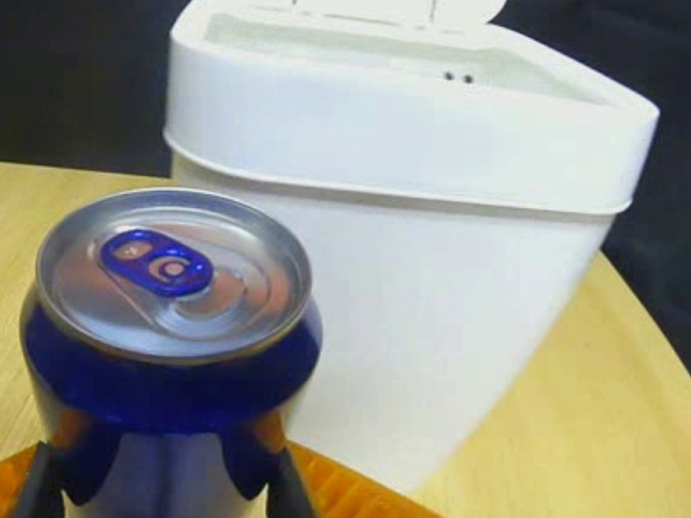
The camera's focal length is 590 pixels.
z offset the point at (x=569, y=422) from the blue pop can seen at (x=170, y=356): 37.7 cm
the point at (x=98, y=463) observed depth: 9.3 cm
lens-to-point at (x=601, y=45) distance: 52.4 cm
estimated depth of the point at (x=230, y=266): 9.9 cm
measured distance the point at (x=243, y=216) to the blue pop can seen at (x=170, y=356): 3.7 cm
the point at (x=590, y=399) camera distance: 48.5 cm
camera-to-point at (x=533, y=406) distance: 46.9 cm
